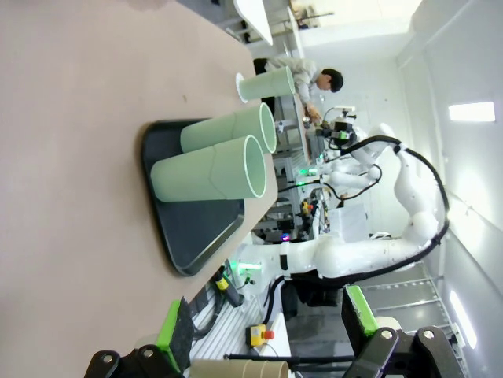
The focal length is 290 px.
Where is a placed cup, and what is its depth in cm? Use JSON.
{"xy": [228, 169], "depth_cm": 35.7}
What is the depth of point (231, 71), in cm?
79.9
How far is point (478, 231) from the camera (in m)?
2.56
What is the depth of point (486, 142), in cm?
226.3
